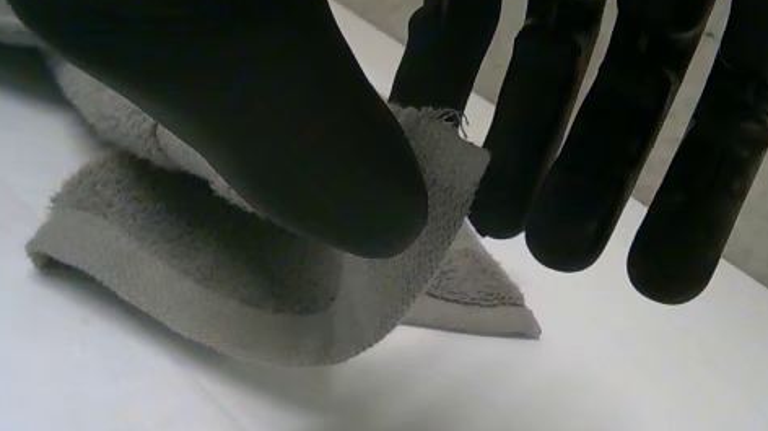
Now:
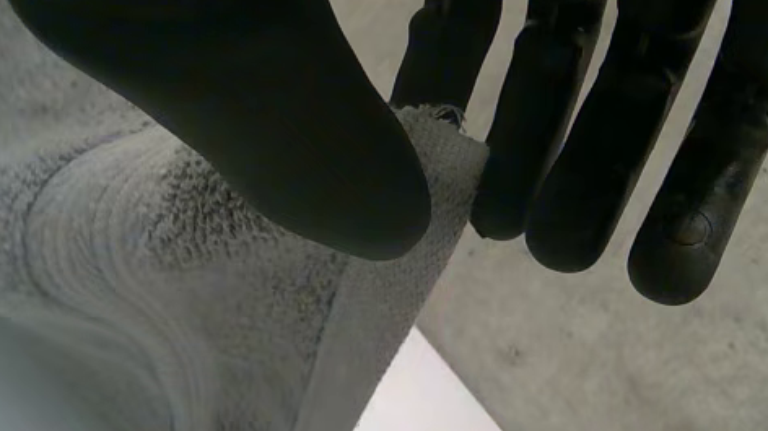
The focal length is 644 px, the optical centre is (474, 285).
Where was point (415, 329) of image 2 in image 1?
hidden
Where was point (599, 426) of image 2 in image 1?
out of view
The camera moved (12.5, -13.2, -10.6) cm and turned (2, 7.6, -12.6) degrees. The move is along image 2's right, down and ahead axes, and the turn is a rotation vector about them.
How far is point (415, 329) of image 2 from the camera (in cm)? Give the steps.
In image 1: hidden, so can't triangulate
Depth by eye ≈ 79.5 cm
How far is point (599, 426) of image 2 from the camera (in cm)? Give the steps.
In image 1: out of view, so can't triangulate
Depth by eye ≈ 71.7 cm
